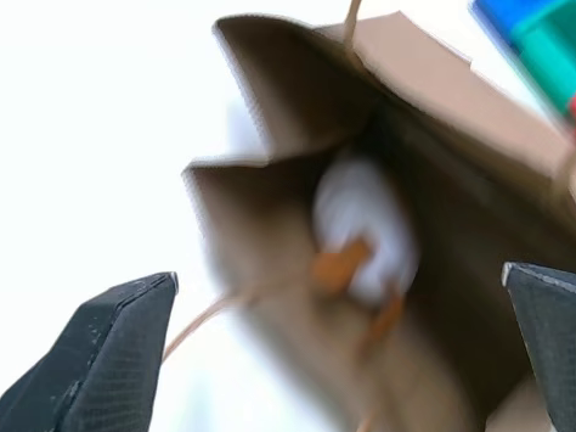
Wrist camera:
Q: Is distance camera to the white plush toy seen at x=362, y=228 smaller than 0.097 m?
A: no
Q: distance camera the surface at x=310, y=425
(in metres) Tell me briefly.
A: The depth of the surface at x=310, y=425 is 0.212 m.
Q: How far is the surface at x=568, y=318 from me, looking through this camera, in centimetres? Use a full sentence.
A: The camera sees the surface at x=568, y=318 at a depth of 7.7 cm.
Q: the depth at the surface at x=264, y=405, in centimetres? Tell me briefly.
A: The surface at x=264, y=405 is at a depth of 21.2 cm.
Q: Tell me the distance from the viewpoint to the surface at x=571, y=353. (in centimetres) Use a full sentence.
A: The z-distance from the camera to the surface at x=571, y=353 is 7.6 cm.
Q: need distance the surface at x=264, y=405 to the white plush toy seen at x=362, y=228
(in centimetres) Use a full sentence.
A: The Euclidean distance from the surface at x=264, y=405 to the white plush toy seen at x=362, y=228 measures 9.6 cm.
